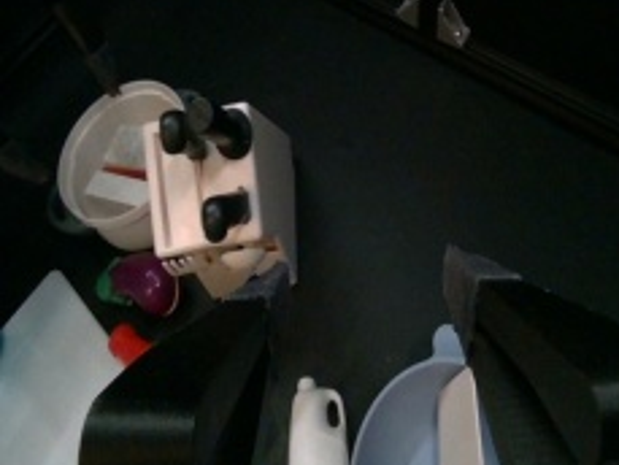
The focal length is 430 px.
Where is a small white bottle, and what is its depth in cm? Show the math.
Pixel: (317, 452)
Endpoints: (290, 447), (344, 447)
Apparent size = 344 - 290 = 54 px
True size ≈ 3.9 cm
Depth = focal length × true size / apparent size = 430 × 3.9 / 54 = 31.1 cm
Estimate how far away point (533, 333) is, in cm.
9.0
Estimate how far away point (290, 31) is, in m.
0.51
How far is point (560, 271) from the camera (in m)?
0.35
